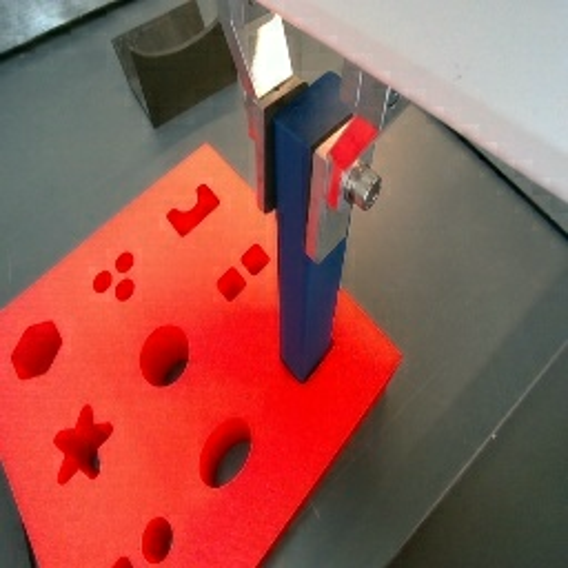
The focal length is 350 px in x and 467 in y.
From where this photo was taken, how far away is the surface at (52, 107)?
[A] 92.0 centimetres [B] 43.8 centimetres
[B]
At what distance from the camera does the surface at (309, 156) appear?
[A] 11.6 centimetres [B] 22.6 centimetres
[A]
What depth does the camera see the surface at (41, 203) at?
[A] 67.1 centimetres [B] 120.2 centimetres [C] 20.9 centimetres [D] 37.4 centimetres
[D]
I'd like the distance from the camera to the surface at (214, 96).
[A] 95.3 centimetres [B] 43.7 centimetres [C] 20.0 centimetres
[B]
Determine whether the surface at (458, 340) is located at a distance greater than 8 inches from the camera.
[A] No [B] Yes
[B]
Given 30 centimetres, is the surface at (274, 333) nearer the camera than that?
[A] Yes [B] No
[A]
